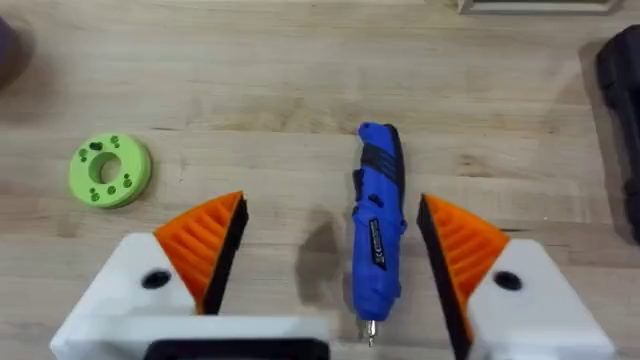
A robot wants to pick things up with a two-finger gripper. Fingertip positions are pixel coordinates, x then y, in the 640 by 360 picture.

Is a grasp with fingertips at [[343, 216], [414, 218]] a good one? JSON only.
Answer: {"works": true}

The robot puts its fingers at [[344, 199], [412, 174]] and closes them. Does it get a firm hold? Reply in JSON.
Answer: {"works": true}

